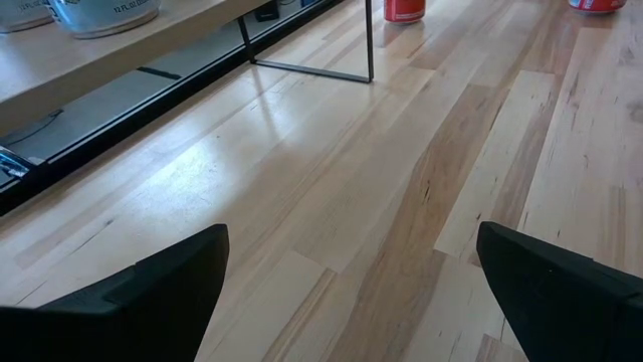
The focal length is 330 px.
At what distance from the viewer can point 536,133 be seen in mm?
293

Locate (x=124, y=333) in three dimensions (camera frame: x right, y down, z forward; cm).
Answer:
(-3.7, 2.8, 6.0)

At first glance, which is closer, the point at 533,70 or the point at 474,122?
the point at 474,122

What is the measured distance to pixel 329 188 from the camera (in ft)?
0.912

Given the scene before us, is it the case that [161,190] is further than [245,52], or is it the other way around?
[245,52]

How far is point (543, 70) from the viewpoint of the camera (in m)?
0.367

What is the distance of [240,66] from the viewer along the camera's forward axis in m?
0.492

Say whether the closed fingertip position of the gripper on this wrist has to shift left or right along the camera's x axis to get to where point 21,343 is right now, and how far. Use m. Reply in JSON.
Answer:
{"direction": "left", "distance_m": 0.049}

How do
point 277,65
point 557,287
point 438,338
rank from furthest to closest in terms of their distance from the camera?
point 277,65
point 438,338
point 557,287

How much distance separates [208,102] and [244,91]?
1.93 inches

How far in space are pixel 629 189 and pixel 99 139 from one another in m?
0.496

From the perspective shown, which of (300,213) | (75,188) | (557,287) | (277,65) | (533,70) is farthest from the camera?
(277,65)

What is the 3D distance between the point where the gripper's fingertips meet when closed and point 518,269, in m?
0.048

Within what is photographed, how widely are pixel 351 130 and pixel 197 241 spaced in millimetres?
262

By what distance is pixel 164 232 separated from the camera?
267 mm

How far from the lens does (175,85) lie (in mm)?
434

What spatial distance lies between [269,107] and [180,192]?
0.152 meters

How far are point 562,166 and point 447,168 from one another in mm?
88

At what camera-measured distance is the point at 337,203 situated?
264 mm

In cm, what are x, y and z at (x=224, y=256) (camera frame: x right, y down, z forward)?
(-3.2, 2.3, 10.4)

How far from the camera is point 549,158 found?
26.8cm

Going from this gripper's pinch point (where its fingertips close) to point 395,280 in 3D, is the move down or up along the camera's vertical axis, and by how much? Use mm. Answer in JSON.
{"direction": "down", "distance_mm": 43}

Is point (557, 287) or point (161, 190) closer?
point (557, 287)

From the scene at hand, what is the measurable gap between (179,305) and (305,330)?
0.134m

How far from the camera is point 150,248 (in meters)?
0.256

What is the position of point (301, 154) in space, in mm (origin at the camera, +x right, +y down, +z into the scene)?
(-21, -28, 317)

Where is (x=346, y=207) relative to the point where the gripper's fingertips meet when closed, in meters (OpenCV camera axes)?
(0.008, 0.000, 0.151)
